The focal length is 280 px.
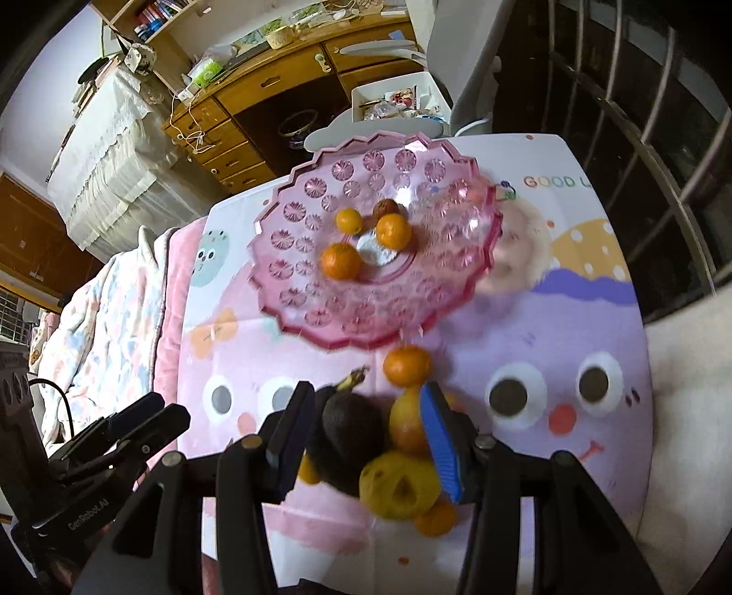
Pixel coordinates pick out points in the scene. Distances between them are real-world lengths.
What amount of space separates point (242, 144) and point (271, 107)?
33.5 centimetres

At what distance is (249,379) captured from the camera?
0.34 metres

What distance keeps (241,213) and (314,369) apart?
0.32m

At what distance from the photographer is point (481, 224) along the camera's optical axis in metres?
0.24

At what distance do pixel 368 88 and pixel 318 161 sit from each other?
60.7cm

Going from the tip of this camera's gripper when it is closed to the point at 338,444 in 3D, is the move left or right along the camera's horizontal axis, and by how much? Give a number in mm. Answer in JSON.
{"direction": "left", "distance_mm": 27}

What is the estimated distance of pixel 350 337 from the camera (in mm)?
242

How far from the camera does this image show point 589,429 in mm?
204

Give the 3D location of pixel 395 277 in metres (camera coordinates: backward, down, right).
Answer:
(-0.314, -0.043, 0.032)

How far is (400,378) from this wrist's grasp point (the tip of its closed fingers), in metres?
0.12

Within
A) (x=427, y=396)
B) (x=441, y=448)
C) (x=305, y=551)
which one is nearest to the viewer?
(x=441, y=448)

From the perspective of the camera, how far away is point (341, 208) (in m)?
0.35

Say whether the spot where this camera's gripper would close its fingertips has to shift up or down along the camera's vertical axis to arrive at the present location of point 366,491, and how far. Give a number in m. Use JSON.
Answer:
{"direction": "down", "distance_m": 0.112}

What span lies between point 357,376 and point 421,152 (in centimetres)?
27.6

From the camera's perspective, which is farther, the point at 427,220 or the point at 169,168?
the point at 169,168

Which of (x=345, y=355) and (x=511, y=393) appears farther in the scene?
(x=345, y=355)

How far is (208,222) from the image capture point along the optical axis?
18.65 inches

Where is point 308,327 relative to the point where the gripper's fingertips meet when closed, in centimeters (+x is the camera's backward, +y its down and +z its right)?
(-13.1, -2.5, -5.6)

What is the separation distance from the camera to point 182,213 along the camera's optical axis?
1.31m

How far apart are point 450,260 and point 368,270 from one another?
100 mm

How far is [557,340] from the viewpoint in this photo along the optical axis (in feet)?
0.80

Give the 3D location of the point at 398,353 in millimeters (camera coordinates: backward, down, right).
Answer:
(-255, 35, 29)

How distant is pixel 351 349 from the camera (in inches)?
12.20

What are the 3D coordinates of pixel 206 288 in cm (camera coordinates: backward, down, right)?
(-41.7, -4.6, -27.2)

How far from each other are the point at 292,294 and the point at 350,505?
0.24m

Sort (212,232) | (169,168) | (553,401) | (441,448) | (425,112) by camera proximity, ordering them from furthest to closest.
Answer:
(169,168)
(425,112)
(212,232)
(553,401)
(441,448)

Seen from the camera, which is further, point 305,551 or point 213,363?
point 213,363
